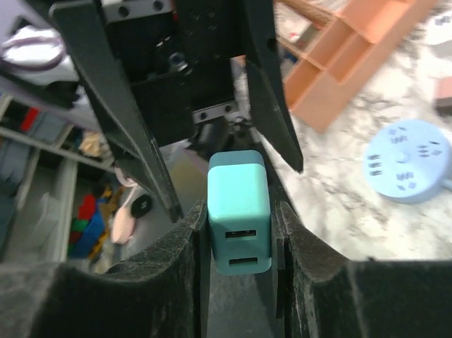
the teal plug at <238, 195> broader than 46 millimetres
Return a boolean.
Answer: False
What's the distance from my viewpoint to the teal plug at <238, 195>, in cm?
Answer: 12.8
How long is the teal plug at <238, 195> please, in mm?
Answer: 56
